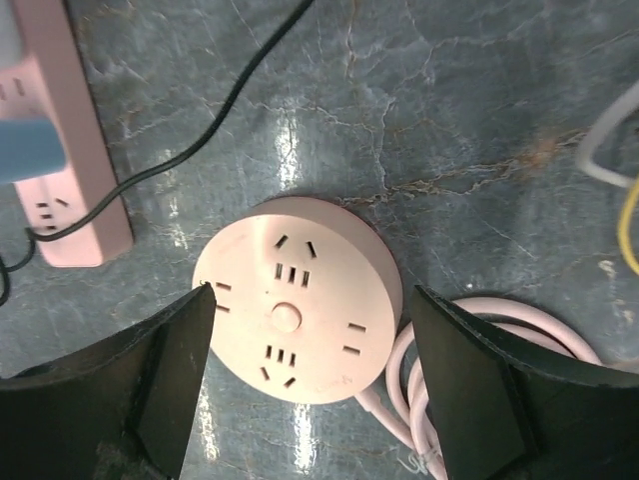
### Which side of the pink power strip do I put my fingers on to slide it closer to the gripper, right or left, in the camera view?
Left

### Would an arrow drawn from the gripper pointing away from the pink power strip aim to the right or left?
Right

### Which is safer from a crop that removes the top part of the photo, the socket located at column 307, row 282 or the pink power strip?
The socket

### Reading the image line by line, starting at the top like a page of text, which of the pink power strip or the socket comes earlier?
The pink power strip

